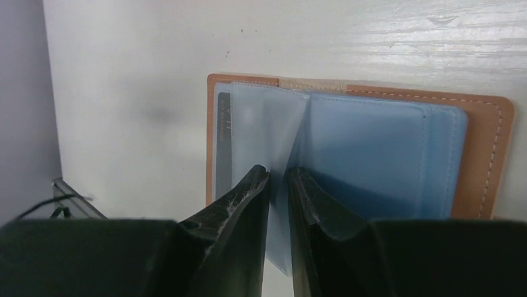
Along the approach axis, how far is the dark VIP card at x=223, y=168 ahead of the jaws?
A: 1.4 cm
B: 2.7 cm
B

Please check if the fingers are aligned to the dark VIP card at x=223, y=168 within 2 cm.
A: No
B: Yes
A

